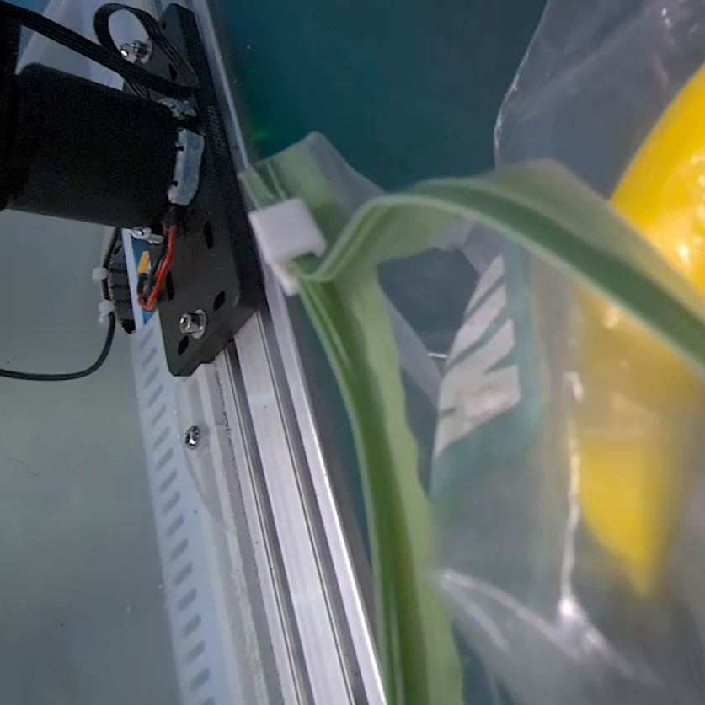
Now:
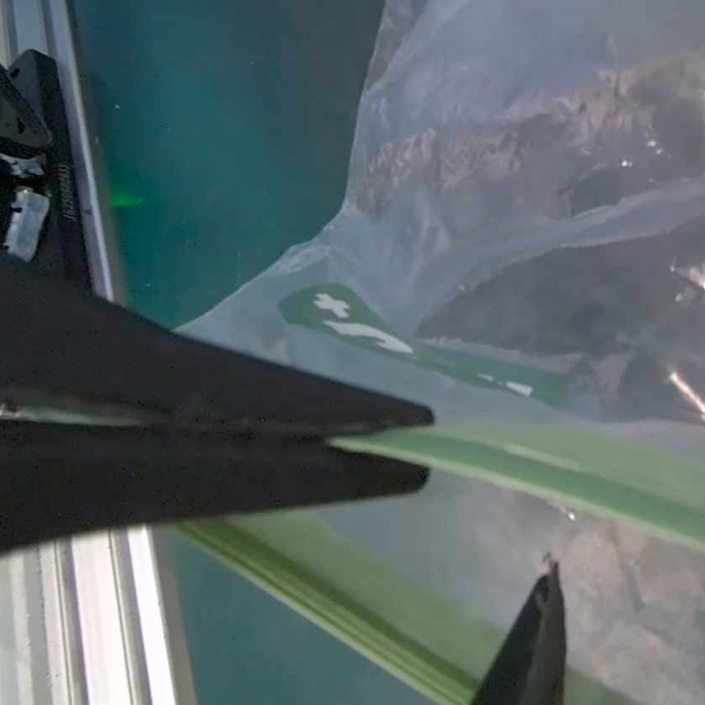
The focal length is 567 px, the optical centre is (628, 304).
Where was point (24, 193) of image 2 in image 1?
[184, 133]
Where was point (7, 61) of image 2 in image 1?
[157, 14]
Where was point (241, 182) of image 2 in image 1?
[366, 108]
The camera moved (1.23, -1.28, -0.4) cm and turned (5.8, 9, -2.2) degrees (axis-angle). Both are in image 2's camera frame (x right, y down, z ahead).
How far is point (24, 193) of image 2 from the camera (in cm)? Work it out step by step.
Match in image 1: (184, 133)
Lens distortion: small, but non-square pixels can throw off triangulation
Depth by eye ≈ 25.6 cm
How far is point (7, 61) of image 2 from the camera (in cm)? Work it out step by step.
Match in image 1: (157, 14)
Lens distortion: small, but non-square pixels can throw off triangulation
Depth by eye ≈ 32.1 cm
